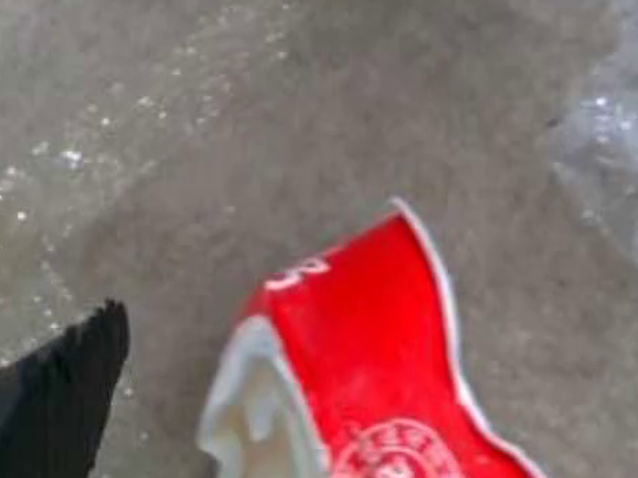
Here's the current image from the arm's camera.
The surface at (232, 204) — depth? 27.3 centimetres
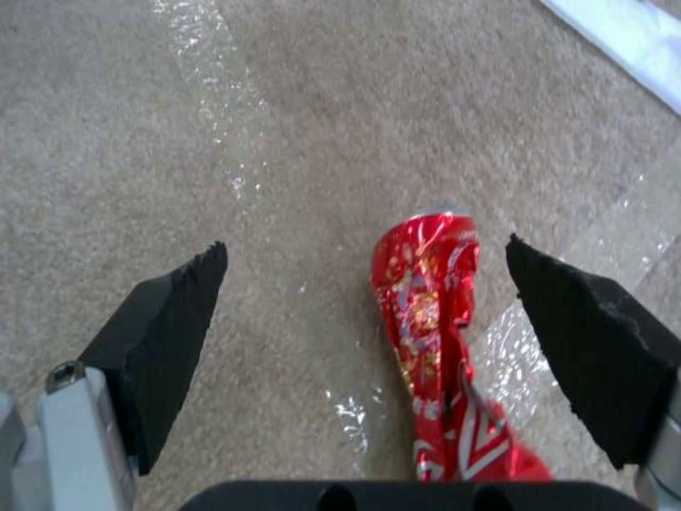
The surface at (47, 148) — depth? 19.6 centimetres
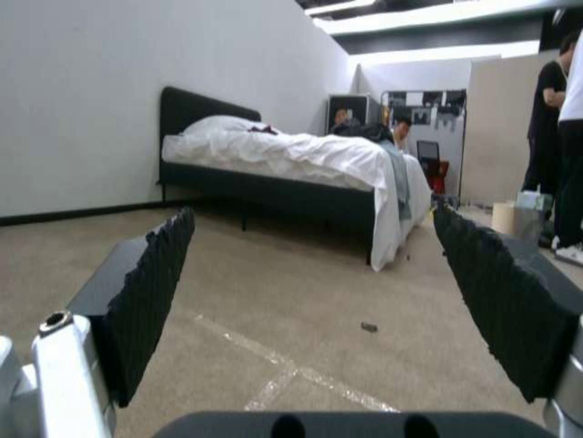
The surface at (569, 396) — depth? 7.4 centimetres
